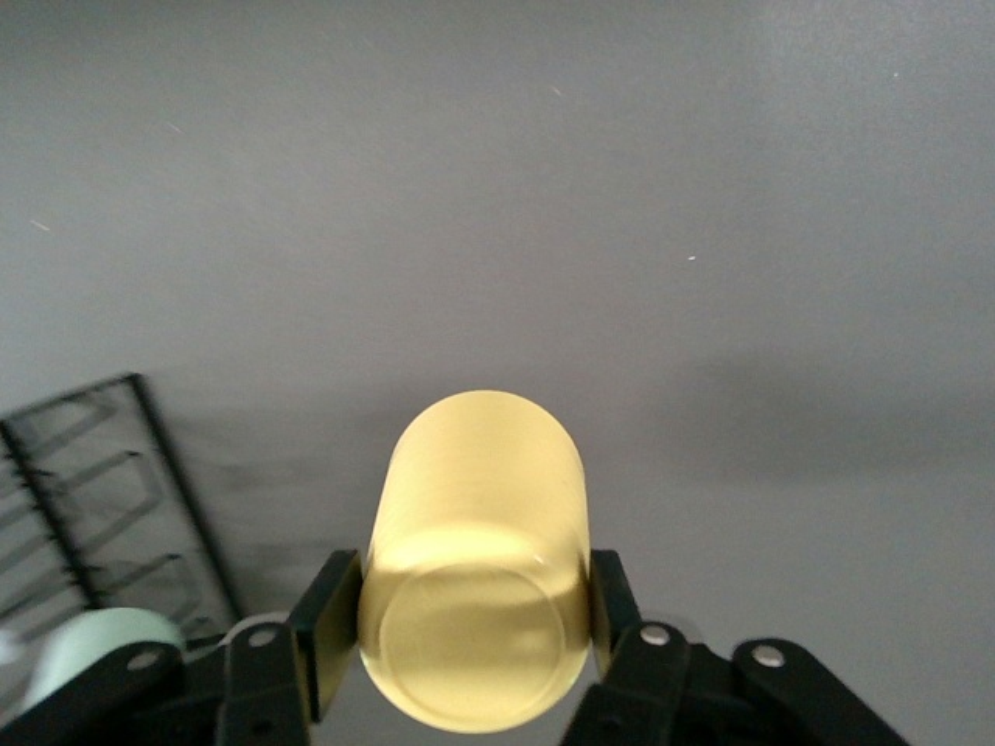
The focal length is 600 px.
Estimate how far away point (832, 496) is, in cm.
38.3
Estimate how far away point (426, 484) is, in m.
0.16
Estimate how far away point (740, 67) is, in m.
0.33
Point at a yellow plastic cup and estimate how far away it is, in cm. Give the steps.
Pixel: (474, 633)
Endpoints: (367, 562), (588, 562)
Size in pixels = 588 − 367 = 221 px
Actual size ≈ 5.4 cm
Depth = focal length × actual size ÷ size in pixels = 600 × 5.4 ÷ 221 = 14.7 cm
